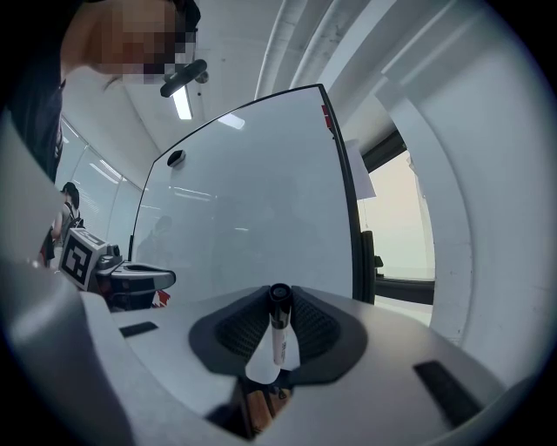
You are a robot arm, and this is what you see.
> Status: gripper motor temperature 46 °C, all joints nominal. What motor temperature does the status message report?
46 °C
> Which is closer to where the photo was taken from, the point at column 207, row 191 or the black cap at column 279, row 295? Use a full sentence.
Of the point at column 207, row 191 and the black cap at column 279, row 295, the lower depth value goes to the black cap at column 279, row 295.
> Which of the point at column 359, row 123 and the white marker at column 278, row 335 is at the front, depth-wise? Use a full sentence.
Between the point at column 359, row 123 and the white marker at column 278, row 335, the one more in the foreground is the white marker at column 278, row 335.
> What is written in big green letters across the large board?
Nothing; the board looks blank.
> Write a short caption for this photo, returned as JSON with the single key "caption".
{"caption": "A gripper holding a marker near a whiteboard"}
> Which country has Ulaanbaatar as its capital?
Ulaanbaatar is the capital of Mongolia.
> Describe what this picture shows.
A fisheye view of a bright room shows dark gripper jaws around an upright marker in front of a large whiteboard, with a person leaning in at the upper left.
